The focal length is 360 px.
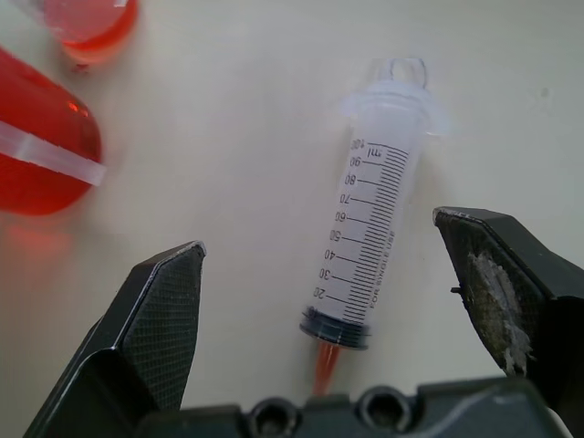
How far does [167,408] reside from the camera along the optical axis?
68 mm

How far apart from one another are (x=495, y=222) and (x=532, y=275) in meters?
0.017

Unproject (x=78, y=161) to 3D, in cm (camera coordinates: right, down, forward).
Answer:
(-12.3, -3.3, 21.1)

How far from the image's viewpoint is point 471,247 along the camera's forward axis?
0.262ft

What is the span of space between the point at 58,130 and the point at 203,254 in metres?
0.147

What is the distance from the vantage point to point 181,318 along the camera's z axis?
8.1cm

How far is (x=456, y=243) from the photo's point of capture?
3.44 inches

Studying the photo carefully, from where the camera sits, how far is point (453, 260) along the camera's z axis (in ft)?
0.297

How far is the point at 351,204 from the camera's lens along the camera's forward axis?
172 mm

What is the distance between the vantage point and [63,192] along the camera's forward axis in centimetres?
21.7

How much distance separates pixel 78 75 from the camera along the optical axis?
9.69 inches

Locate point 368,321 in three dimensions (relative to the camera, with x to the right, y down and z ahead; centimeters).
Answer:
(3.8, 4.9, 17.1)

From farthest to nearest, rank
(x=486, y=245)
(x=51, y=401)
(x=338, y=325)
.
(x=338, y=325), (x=486, y=245), (x=51, y=401)

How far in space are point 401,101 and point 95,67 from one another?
0.672ft

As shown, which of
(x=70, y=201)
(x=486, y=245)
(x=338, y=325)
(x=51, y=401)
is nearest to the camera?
(x=51, y=401)

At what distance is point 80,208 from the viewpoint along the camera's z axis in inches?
9.09

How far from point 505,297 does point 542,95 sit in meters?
0.188

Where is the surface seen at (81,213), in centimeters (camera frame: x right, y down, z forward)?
(-13.3, -0.3, 23.0)

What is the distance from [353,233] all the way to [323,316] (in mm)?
41

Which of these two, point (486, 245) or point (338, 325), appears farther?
point (338, 325)

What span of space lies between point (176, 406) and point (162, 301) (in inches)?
0.82

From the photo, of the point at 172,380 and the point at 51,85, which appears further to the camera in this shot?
the point at 51,85

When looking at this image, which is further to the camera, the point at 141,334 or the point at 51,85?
the point at 51,85
